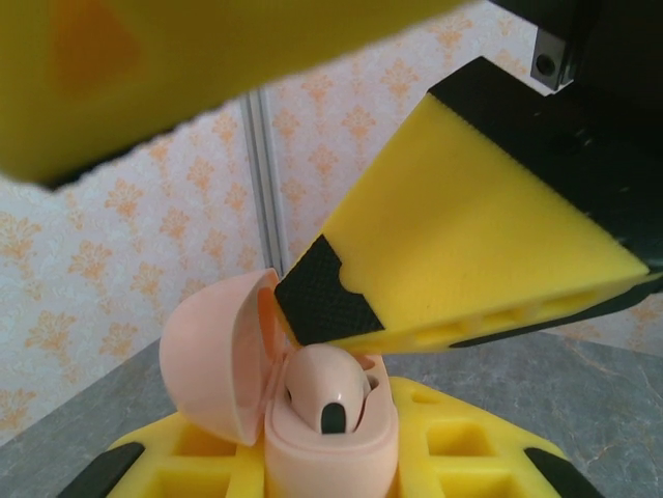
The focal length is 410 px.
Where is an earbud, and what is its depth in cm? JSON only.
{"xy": [327, 386], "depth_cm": 5.7}
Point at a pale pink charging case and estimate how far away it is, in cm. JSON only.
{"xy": [224, 353], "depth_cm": 5.3}
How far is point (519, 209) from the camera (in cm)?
7.4
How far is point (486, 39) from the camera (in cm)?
52.8
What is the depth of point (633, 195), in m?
0.070
